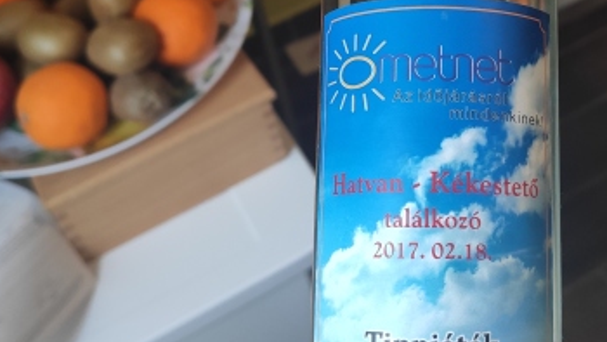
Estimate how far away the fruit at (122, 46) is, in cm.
80.0
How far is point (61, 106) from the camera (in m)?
0.756
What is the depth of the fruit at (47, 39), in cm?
82.1
